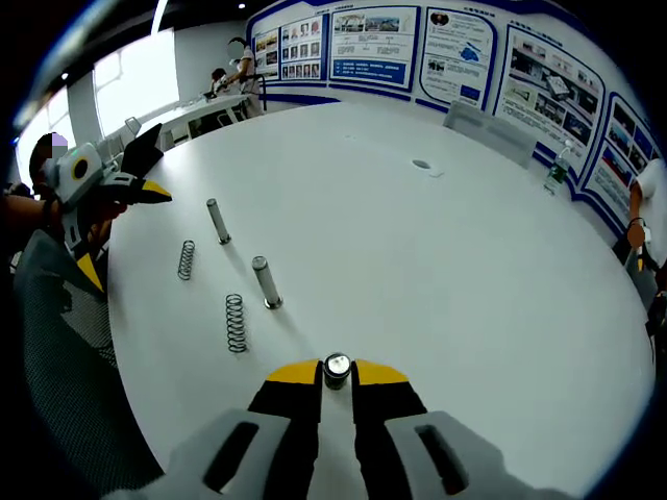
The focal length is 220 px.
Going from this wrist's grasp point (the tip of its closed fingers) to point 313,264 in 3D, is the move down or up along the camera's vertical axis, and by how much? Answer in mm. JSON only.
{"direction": "up", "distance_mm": 54}

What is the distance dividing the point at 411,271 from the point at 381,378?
15.7cm

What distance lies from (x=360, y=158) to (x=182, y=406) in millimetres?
471

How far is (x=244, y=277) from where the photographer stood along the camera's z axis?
0.211m

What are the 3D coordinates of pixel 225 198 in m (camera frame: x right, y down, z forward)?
(-0.176, -0.092, 0.306)

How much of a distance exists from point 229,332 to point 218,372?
1.50 inches

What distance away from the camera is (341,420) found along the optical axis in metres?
0.129

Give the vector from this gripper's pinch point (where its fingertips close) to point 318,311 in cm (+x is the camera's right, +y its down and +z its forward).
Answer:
(-2.1, -1.3, 6.5)

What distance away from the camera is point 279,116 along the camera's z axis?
2.265 feet

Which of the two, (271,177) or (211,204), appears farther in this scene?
(271,177)

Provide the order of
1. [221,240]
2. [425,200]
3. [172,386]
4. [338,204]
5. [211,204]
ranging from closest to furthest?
[172,386]
[211,204]
[221,240]
[338,204]
[425,200]

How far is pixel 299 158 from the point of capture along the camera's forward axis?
1.316 ft

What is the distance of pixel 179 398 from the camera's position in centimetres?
12.1

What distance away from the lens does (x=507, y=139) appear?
60.6 cm

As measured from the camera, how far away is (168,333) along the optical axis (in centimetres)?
15.9

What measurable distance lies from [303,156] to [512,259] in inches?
16.40

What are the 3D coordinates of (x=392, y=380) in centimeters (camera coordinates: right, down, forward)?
(2.4, 5.5, 8.4)

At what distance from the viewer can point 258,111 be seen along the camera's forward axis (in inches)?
81.33

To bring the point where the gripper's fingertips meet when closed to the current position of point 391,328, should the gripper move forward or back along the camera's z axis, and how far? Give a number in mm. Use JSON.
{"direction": "forward", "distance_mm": 57}

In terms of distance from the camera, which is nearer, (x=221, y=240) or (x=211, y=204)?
(x=211, y=204)

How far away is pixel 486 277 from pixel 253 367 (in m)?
0.266

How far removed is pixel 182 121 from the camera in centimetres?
130.6

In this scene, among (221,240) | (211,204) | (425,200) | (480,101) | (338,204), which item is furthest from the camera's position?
(480,101)

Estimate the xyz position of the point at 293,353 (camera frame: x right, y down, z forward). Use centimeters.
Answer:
(-3.6, 7.9, 16.4)

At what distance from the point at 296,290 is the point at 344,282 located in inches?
1.84

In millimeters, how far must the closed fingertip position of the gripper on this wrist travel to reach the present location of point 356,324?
60

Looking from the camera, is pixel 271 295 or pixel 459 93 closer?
pixel 271 295
